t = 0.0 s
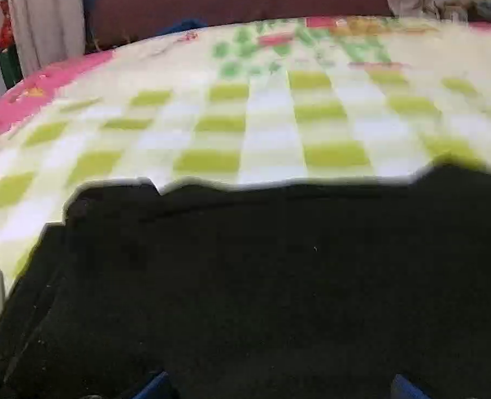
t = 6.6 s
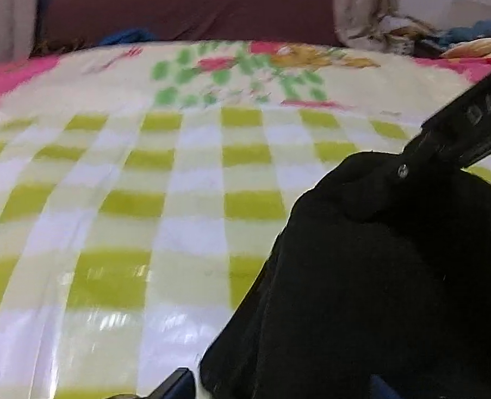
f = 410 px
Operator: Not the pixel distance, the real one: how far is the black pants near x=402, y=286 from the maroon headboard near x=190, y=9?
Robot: 2043 millimetres
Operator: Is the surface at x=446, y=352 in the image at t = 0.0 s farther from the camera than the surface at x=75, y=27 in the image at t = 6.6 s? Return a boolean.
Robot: false
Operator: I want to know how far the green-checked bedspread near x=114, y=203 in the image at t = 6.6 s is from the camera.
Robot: 356 millimetres
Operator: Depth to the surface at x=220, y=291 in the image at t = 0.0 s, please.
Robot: 169 millimetres
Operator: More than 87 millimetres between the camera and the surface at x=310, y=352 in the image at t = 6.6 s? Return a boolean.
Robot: true
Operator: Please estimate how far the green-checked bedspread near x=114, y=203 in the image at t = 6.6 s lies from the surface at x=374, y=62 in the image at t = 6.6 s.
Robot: 836 millimetres
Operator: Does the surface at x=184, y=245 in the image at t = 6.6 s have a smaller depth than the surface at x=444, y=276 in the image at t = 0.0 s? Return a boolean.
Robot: false
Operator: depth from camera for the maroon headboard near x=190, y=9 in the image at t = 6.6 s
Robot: 1890 millimetres
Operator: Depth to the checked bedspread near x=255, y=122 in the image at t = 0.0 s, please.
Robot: 437 millimetres
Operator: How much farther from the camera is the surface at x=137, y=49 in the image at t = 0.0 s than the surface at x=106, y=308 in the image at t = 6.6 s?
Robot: 823 millimetres
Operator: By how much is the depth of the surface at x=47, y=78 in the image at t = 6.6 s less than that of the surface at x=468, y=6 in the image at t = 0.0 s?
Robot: 711 millimetres
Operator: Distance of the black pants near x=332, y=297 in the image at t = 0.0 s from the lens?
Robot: 158 millimetres
